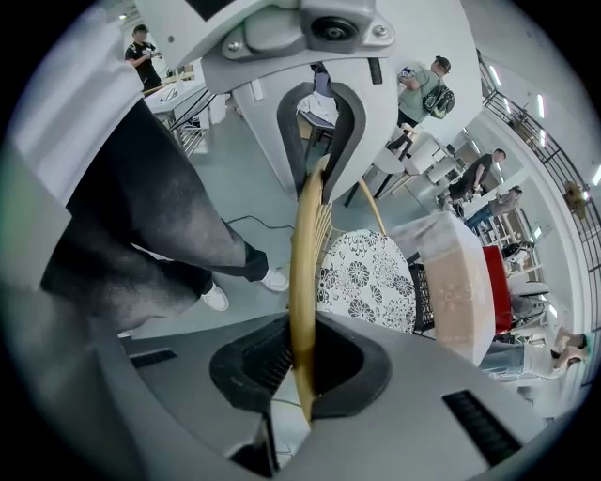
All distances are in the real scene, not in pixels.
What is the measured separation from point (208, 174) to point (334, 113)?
109.2 cm

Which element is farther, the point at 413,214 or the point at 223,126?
the point at 413,214

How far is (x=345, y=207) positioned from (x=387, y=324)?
0.993 meters

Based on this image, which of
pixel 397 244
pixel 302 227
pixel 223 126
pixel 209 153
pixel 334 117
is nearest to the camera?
pixel 302 227

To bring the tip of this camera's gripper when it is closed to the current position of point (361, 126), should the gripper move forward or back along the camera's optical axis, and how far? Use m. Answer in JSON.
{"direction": "back", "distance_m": 0.038}

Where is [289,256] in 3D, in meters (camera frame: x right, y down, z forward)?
(-0.085, 0.093, 0.862)

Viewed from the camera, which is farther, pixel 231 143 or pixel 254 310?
pixel 231 143

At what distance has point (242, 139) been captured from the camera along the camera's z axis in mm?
1152

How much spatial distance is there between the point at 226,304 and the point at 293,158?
0.770 metres

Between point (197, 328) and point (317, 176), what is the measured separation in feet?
2.881

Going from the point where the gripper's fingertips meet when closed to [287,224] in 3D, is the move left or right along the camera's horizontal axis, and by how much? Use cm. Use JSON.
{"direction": "left", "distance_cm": 9.8}

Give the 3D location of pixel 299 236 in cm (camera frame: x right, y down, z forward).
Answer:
(-0.3, -0.3, 10.3)

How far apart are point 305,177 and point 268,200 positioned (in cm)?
91.8

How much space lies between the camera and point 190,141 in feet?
3.440

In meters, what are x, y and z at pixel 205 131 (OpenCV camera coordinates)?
(-1.057, -1.182, 1.113)

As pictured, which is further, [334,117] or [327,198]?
[334,117]

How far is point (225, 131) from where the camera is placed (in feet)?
3.802

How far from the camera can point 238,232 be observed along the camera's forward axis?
2.697 ft

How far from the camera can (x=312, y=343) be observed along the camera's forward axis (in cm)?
8.2

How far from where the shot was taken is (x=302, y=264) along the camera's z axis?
0.098 metres

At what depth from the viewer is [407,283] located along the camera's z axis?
44.8 centimetres

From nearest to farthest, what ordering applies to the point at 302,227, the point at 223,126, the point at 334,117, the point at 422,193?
the point at 302,227 < the point at 334,117 < the point at 223,126 < the point at 422,193

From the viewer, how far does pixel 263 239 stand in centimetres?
85.4

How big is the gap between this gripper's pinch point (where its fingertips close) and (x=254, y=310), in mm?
711

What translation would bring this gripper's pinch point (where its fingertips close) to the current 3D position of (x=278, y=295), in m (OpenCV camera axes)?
(-0.134, 0.253, 0.652)

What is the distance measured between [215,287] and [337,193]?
74.9 cm

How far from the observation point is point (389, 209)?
141.9 cm
